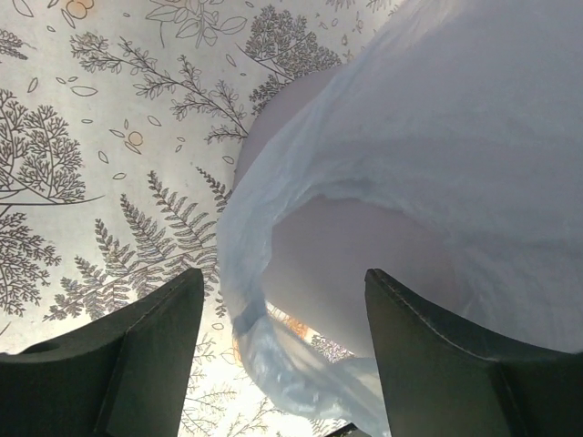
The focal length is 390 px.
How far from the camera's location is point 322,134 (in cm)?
18.5

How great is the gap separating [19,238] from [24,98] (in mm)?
62

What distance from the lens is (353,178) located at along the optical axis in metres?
0.18

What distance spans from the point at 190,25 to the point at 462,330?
20.8cm

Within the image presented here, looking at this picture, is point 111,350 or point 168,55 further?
point 168,55

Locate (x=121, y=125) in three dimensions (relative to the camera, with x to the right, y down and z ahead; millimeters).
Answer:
(-86, -47, 199)

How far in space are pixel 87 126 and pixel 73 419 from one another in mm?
162

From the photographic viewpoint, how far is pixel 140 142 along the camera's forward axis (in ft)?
0.68

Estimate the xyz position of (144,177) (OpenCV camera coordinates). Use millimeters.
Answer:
(-79, -22, 211)

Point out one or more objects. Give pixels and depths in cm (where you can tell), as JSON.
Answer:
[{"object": "bag", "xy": [468, 137]}, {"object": "bin wall", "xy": [342, 259], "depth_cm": 17.8}]

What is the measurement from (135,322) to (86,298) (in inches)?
5.12

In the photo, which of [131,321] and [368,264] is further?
[368,264]

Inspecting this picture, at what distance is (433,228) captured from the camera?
6.13 inches

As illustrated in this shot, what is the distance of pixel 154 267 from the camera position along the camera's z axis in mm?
221

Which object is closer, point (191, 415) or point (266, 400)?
point (191, 415)

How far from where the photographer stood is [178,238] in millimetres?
229

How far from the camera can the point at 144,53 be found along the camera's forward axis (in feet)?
0.66

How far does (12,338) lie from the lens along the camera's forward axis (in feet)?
0.59
